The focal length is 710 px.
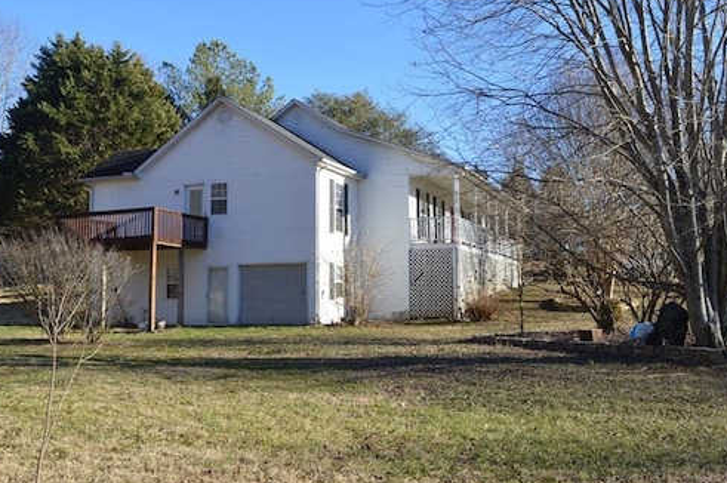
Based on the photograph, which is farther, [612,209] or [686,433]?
[612,209]

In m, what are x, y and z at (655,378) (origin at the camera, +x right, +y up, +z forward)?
(4.07, -1.91, 10.02)

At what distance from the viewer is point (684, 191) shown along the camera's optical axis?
1187 centimetres

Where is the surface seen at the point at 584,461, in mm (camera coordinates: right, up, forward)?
(1767, -1763, 5738)

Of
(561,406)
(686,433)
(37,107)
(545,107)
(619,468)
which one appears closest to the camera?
(619,468)

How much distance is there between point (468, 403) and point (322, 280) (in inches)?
543

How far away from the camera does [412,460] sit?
5.75 meters

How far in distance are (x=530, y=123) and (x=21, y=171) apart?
26558 mm

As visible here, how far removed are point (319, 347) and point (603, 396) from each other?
277 inches

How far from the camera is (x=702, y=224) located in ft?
39.4

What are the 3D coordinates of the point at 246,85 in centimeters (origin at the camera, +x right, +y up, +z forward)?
(-702, 936, 4247)

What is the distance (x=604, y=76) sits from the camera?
11.5m

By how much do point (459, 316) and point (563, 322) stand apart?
355 cm

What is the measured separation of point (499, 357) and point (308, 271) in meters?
10.3

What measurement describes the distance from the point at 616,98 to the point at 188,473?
29.8 feet

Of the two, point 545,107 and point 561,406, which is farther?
point 545,107

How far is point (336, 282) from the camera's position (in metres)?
22.8

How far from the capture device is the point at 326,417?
745 centimetres

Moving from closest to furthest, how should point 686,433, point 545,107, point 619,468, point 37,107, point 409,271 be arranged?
point 619,468, point 686,433, point 545,107, point 409,271, point 37,107

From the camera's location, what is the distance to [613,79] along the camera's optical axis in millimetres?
11782

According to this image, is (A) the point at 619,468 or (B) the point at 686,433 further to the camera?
(B) the point at 686,433

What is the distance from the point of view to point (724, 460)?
5.84m

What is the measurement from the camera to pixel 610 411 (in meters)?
7.81
